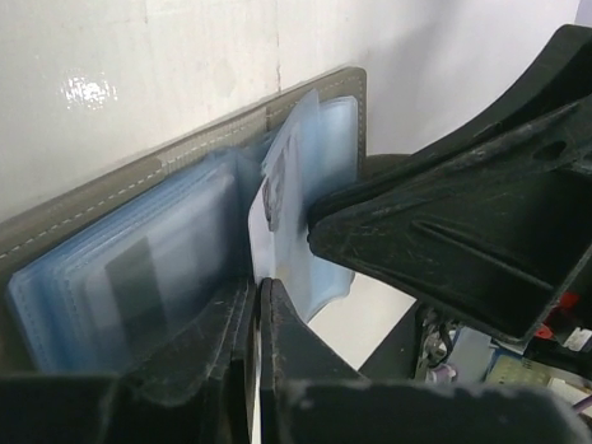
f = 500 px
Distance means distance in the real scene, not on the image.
How far off is pixel (548, 360) from pixel (192, 216)? Reply in plain English.

About 36.0 cm, straight-line.

How far off is pixel (22, 57) from pixel (327, 130)? Reply in plain English.

About 11.0 cm, straight-line.

How far off is pixel (219, 103) from pixel (508, 52)? Reply in plain English.

About 29.7 cm, straight-line.

Verify: pixel (508, 52) has smaller depth from the camera than pixel (22, 57). Write 1 for yes and 0 for no.

0

